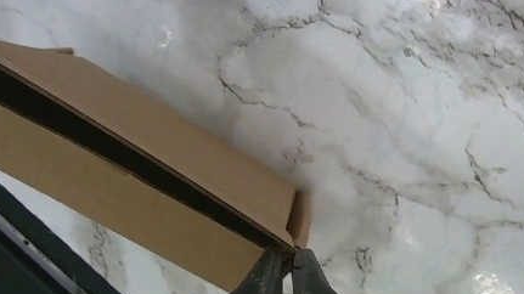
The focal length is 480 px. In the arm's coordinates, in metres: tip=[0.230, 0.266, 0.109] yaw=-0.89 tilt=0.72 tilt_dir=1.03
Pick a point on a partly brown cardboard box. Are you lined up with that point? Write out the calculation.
Partly brown cardboard box: pixel (46, 117)
Going straight down, the gripper lands at: (351, 198)
Gap right in the image ~ -0.081 m
Gap up in the image ~ 0.045 m
Image right, in the arm's axes = (cos(yaw), sin(yaw)) = (cos(-0.89), sin(-0.89)) = (0.629, -0.777)
Image up, in the arm's axes = (-sin(yaw), cos(yaw)) = (0.777, 0.629)
Move = gap right * image right + gap up * image up = -0.081 * (0.629, -0.777) + 0.045 * (0.777, 0.629) = (-0.016, 0.091) m
Goal = tip + move = (0.230, 0.266) + (-0.016, 0.091) = (0.214, 0.357) m
Length of the move = sqrt((-0.016)**2 + 0.091**2) = 0.092 m
Lined up (within 0.02 m)? 0.092 >= 0.02, so no
